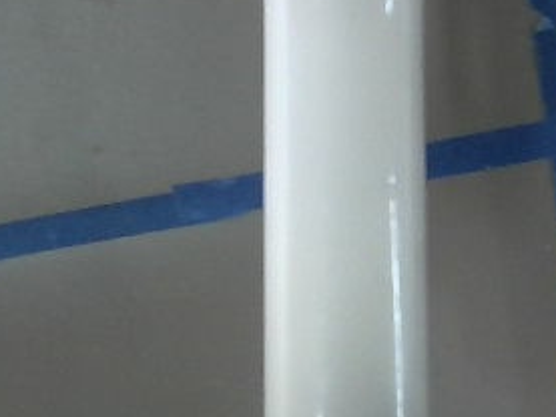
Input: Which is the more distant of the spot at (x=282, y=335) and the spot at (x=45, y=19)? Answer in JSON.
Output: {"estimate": "spot at (x=45, y=19)"}
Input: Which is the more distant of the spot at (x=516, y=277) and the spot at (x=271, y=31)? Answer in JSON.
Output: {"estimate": "spot at (x=516, y=277)"}
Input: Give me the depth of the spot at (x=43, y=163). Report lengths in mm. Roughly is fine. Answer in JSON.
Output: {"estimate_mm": 244}
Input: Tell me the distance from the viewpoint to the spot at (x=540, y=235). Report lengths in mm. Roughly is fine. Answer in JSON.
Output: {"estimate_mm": 241}
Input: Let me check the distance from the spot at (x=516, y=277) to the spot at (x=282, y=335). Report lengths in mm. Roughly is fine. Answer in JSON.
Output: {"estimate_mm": 123}
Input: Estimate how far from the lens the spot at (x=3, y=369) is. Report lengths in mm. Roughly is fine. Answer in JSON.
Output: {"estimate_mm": 261}
